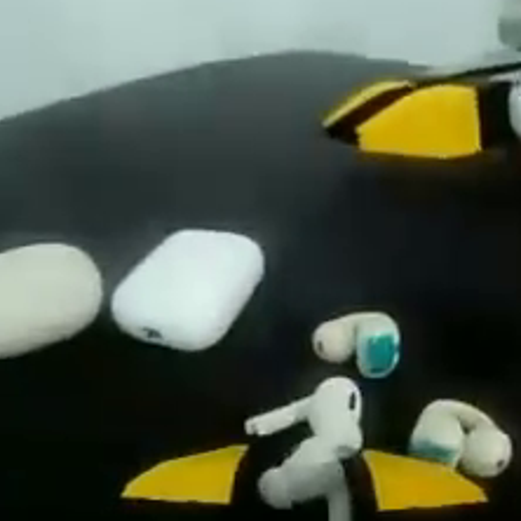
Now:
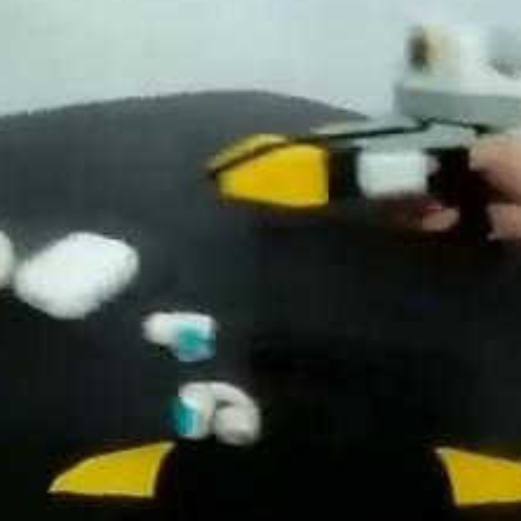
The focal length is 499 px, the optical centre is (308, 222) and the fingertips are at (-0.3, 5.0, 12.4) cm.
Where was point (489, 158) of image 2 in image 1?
out of view
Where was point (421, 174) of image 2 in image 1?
out of view
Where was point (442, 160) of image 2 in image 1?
out of view
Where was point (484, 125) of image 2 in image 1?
out of view
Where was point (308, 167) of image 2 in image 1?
[454, 110]
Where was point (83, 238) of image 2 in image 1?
[189, 237]
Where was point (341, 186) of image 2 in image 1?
[491, 130]
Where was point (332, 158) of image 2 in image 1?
[480, 97]
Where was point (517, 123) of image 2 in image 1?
out of view
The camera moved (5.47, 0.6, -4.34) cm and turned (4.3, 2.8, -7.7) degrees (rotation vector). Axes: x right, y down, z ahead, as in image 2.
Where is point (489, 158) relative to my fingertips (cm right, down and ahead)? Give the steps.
Same point in image 1: out of view, so can't triangulate
Depth ≈ 26.0 cm
Right of the camera ≈ 9.9 cm
Down from the camera ≈ -3.5 cm
From the fingertips = (right, down, depth) - fingertips = (9.9, -3.5, 26.0) - (-0.3, 5.0, 12.4) = (10.2, -8.5, 13.6) cm
Is that point where the fingertips would close? no
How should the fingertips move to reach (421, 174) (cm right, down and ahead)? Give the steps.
Same point in image 1: out of view, so can't triangulate
Depth ≈ 24.3 cm
Right of the camera = (x - centre x) · depth / focal length = (421 - 308) · 24.3 / 499 = 5.5 cm
Down from the camera = (y - centre y) · depth / focal length = (174 - 222) · 24.3 / 499 = -2.3 cm
From the fingertips = (right, down, depth) - fingertips = (5.5, -2.3, 24.3) - (-0.3, 5.0, 12.4) = (5.8, -7.3, 11.9) cm
Is that point where the fingertips would close? no
